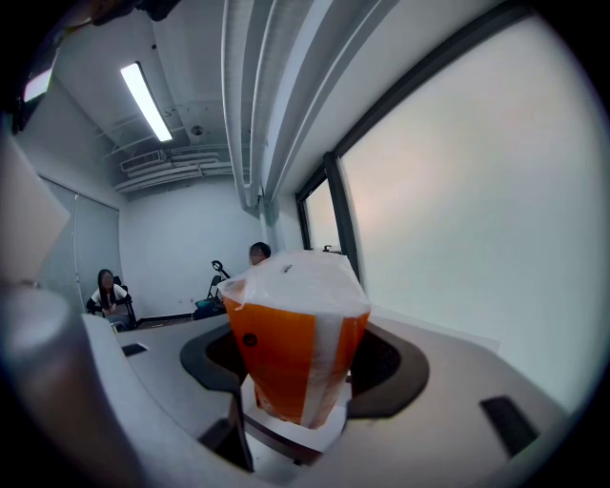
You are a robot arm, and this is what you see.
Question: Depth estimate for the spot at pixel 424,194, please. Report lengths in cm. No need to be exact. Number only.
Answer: 57

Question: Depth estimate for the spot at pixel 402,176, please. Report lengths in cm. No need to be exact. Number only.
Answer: 66

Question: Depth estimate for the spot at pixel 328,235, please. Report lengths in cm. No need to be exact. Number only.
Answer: 152

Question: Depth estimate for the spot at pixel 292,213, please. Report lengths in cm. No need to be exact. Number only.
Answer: 197

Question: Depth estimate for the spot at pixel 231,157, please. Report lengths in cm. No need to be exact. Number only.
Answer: 119

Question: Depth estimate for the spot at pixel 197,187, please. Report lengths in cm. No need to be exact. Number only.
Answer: 247

